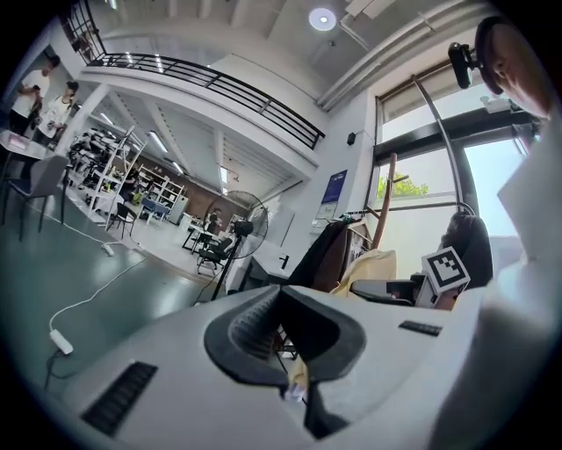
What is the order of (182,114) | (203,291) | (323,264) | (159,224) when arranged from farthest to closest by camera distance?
1. (159,224)
2. (182,114)
3. (203,291)
4. (323,264)

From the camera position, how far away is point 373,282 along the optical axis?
186mm

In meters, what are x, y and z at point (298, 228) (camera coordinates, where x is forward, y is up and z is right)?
(1.949, -0.076, 0.310)

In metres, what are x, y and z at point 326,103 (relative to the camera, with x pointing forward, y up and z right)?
(2.667, 3.144, 1.287)

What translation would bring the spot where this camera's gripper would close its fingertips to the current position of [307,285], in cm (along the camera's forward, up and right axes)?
(67.1, -33.9, 18.5)

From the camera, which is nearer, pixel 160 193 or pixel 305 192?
pixel 305 192

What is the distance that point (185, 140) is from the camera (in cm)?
299.9

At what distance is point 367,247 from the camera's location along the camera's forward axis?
95.2cm

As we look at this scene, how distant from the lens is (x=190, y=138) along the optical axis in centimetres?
285.7

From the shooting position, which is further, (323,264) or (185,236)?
(185,236)

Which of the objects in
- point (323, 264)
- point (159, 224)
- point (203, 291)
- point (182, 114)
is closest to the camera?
point (323, 264)

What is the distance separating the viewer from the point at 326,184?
176.2cm

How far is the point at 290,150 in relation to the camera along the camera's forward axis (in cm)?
215.6

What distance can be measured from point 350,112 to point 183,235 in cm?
629.3

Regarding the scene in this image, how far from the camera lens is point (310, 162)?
7.569 ft

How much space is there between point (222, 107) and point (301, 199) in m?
2.09

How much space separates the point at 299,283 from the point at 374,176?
153.6 cm

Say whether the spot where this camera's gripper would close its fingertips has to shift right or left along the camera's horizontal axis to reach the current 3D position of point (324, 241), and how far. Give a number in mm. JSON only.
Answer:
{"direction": "right", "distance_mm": 313}

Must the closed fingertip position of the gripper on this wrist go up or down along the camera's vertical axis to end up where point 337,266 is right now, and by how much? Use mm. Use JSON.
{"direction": "down", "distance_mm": 217}

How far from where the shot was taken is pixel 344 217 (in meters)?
0.98

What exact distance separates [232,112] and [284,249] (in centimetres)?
240.4

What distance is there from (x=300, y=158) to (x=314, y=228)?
1.40 m

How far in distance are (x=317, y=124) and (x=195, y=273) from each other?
4.35 m

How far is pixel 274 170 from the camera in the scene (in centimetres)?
315.3

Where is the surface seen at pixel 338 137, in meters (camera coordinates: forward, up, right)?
(2.036, 1.545, 1.108)

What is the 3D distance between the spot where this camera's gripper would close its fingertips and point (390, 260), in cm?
52.7

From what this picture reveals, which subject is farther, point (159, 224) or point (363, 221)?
point (159, 224)
